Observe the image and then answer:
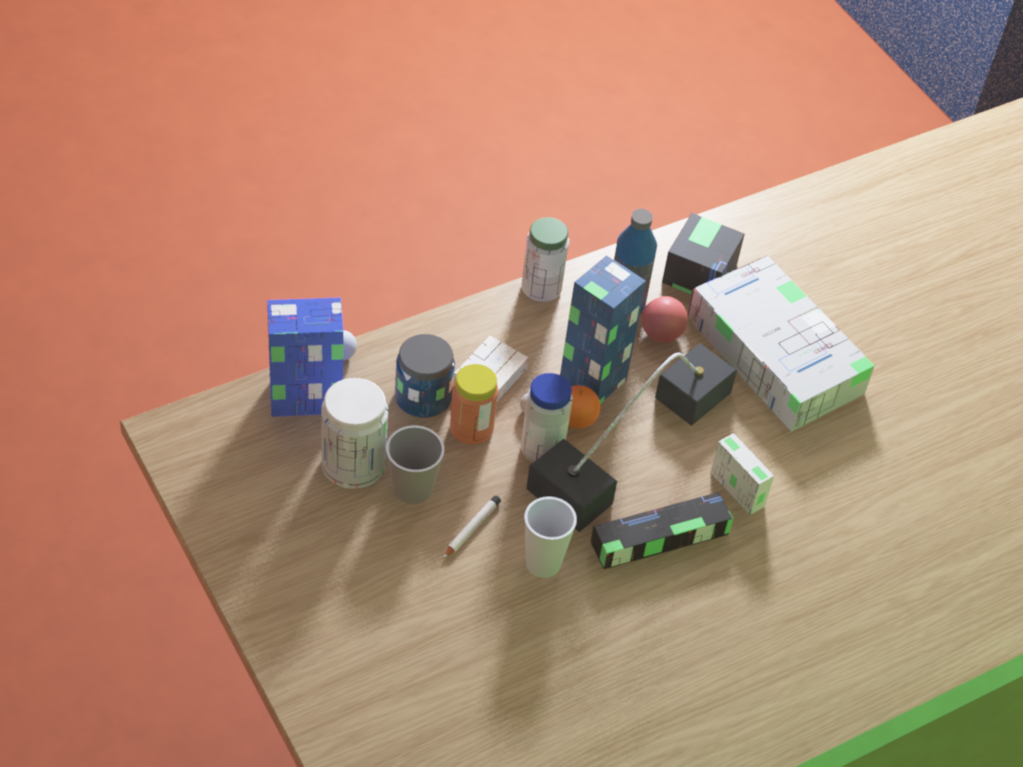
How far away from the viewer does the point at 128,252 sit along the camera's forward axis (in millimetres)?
3647

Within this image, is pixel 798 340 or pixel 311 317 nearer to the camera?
pixel 311 317

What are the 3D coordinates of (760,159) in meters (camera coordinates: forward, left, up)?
(3.952, -0.523, 0.469)

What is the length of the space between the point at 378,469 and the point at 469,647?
28.4 centimetres

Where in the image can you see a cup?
(414, 463)

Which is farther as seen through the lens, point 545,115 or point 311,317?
point 545,115

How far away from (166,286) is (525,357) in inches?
45.66

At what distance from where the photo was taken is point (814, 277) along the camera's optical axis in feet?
9.351

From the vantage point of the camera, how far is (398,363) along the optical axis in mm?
2576

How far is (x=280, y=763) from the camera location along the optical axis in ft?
9.783

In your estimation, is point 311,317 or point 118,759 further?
point 118,759

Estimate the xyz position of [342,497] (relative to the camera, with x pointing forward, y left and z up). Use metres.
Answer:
(2.524, 0.227, -0.152)

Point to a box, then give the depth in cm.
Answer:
(602,327), 253.6 cm

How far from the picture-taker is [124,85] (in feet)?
12.944

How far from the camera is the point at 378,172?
3840 mm

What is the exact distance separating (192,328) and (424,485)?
1181 millimetres

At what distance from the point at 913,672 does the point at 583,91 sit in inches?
76.46

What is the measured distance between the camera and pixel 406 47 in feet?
13.423

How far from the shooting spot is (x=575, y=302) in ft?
8.350
